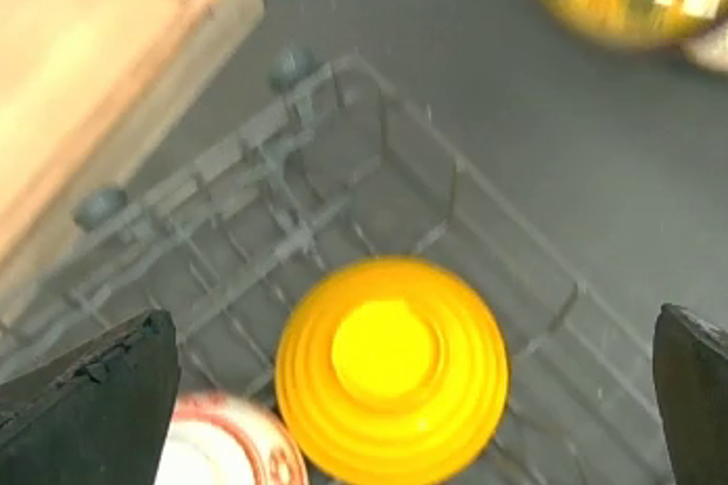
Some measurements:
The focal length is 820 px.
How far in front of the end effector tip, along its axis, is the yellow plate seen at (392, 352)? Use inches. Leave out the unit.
5.1
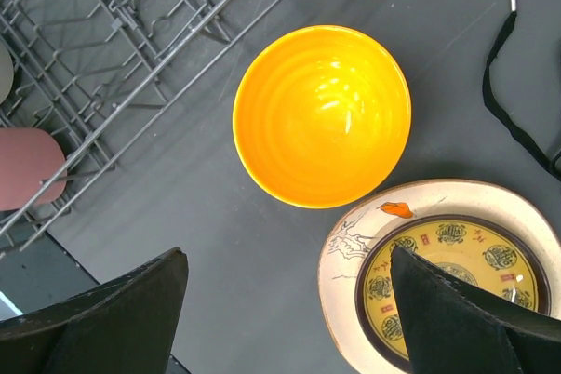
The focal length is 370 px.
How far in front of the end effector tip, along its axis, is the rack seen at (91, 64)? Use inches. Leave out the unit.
10.7
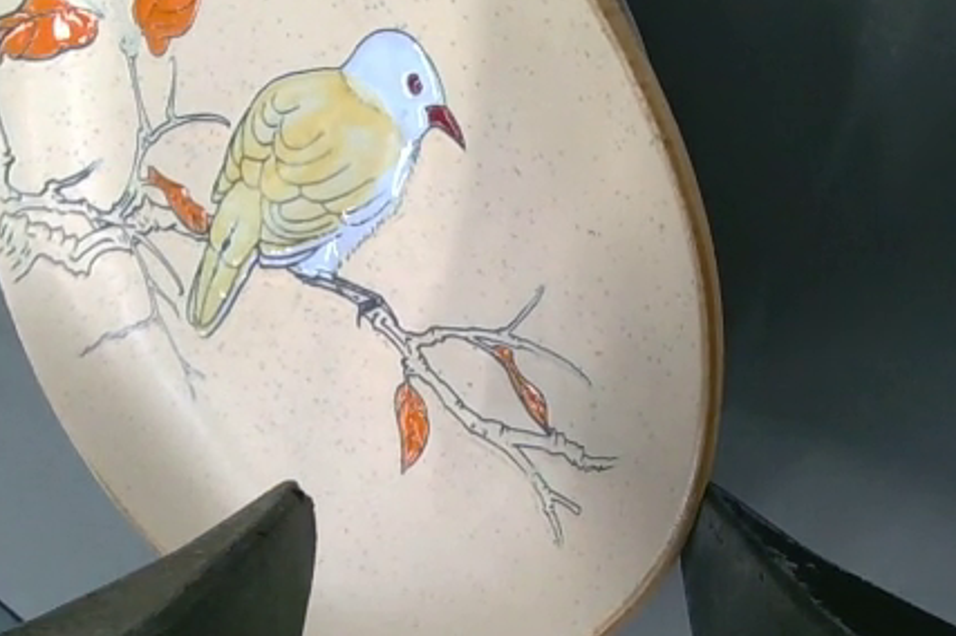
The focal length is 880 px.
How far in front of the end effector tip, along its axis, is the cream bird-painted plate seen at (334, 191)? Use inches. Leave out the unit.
2.5
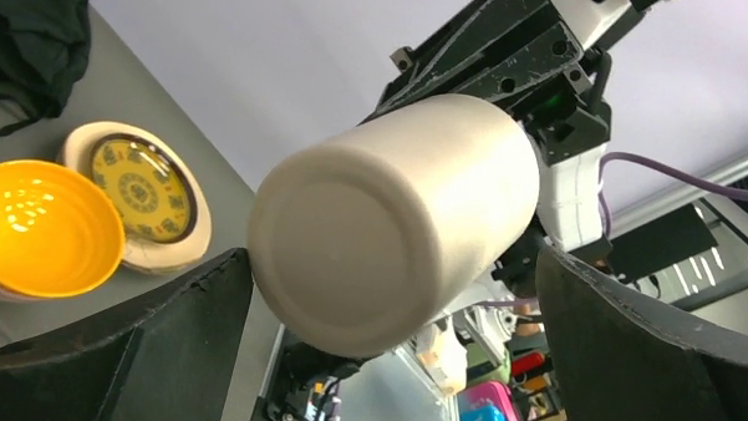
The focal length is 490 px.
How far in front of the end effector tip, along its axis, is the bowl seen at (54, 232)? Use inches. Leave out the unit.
6.7
